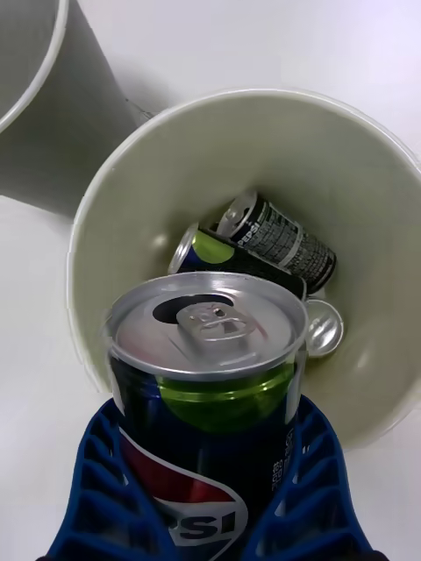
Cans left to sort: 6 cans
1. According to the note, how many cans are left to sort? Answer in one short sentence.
There are 6 cans left to sort.
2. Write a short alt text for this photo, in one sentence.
A blue gripper holds a soda can above a pale round bin with more cans inside.
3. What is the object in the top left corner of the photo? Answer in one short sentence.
It is part of a pale gray bin.
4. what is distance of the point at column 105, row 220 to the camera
22.3 centimeters
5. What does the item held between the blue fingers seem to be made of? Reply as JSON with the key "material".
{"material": "metal"}
